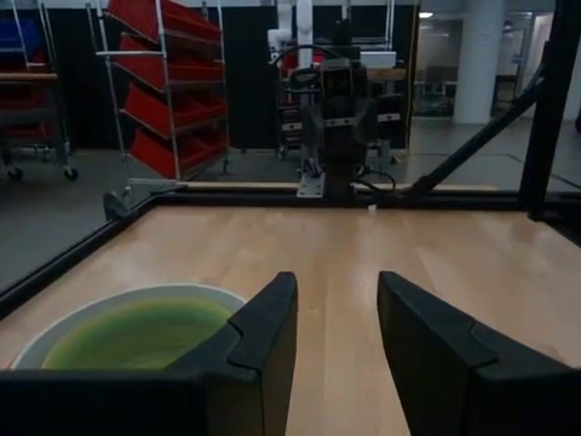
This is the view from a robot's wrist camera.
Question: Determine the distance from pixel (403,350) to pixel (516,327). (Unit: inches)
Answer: 15.1 in

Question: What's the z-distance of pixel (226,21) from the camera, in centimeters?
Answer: 376.0 cm

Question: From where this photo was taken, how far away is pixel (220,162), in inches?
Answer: 146.9 in

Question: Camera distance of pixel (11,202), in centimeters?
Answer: 300.8 cm

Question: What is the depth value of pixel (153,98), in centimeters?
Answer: 262.2 cm

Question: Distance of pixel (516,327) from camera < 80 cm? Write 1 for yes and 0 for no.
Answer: 1

